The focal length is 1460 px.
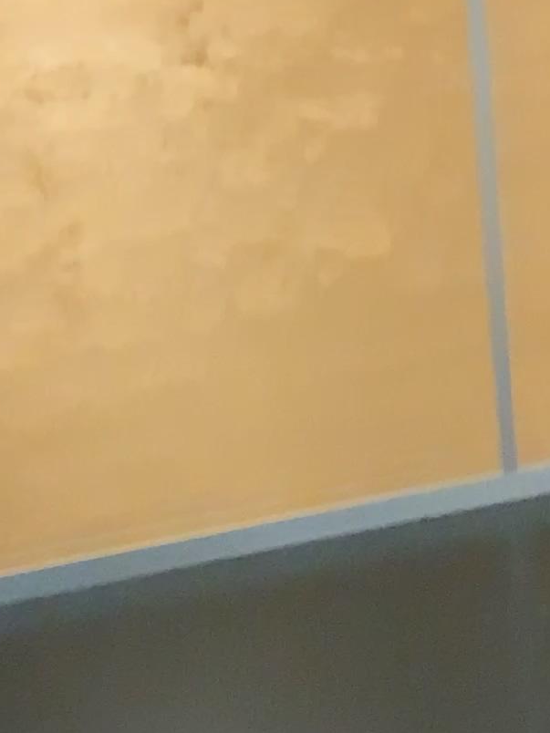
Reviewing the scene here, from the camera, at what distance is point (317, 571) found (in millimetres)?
3382

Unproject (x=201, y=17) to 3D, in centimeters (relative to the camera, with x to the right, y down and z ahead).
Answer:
(-16, -76, 327)

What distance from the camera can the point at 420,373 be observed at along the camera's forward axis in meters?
3.58

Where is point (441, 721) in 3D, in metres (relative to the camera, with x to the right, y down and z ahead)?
(0.31, 0.66, 2.65)

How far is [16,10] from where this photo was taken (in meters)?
3.19

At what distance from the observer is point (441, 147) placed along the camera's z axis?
345 cm

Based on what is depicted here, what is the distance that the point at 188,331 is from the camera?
3.44 meters

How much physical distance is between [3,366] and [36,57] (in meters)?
0.69

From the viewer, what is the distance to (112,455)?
11.4 ft

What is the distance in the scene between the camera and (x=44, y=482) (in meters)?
3.47

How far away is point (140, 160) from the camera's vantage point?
3.32m

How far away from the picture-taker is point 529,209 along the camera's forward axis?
11.6ft

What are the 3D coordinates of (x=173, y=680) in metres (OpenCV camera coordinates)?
(-0.21, 0.64, 2.94)
